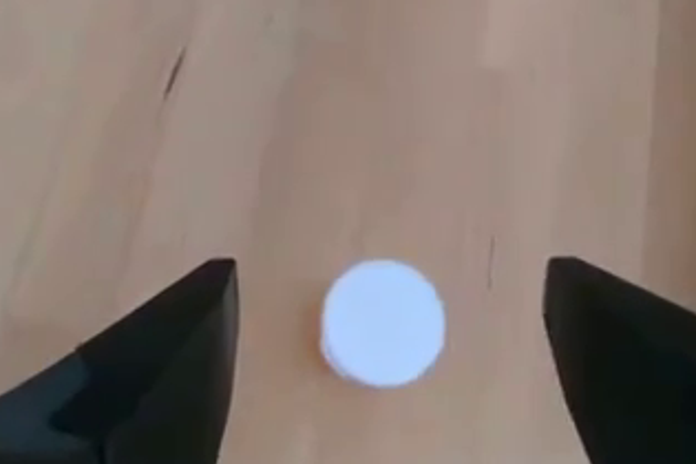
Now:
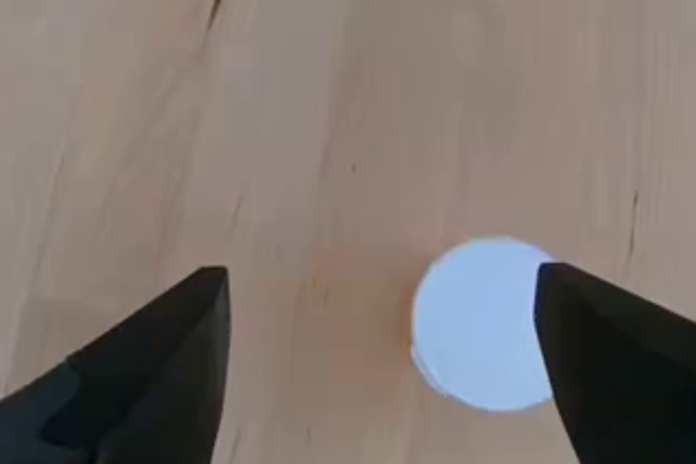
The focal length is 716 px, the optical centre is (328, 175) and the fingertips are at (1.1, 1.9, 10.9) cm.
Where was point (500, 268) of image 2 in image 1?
[398, 285]
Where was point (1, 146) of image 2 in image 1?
out of view
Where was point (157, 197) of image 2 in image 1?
[116, 231]
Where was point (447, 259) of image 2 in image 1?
[347, 279]
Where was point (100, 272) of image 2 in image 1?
[65, 293]
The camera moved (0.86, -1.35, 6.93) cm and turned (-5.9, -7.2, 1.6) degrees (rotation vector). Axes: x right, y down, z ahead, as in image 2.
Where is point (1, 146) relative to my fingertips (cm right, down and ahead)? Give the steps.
In image 1: out of view, so can't triangulate
Depth by eye ≈ 26.1 cm
Right of the camera = (x - centre x) × depth / focal length = (1 - 328) × 26.1 / 716 = -11.9 cm
Down from the camera = (y - centre y) × depth / focal length = (146 - 175) × 26.1 / 716 = -1.1 cm
Offset = (right, down, depth) - fingertips = (-11.9, -1.1, 26.1) - (1.1, 1.9, 10.9) = (-13.0, -3.0, 15.2) cm
Between the fingers? no
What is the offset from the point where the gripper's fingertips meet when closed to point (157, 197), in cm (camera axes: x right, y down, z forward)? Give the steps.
In image 1: (116, 231)
Lens distortion: small
Corrected for the turn = (116, 231) rotated by (5.9, 7.2, -1.6) degrees = (212, 161)
Parallax in x = 212 - 157 = 55 px
Pixels from centre = 212 - 328 = -116 px
Depth = (focal length × move right - pixels from centre × move ahead) / parallax = (716 × 0.86 - (-116) × 6.93) / 55 = (615.76 - (-803.88)) / 55 = 1419.64 / 55 = 25.8 cm
Right of the camera = (x - centre x) × depth / focal length = (157 - 328) × 25.8 / 716 = -6.2 cm
Down from the camera = (y - centre y) × depth / focal length = (197 - 175) × 25.8 / 716 = 0.8 cm
Offset = (right, down, depth) - fingertips = (-6.2, 0.8, 25.8) - (1.1, 1.9, 10.9) = (-7.3, -1.1, 14.9) cm
Between the fingers? no
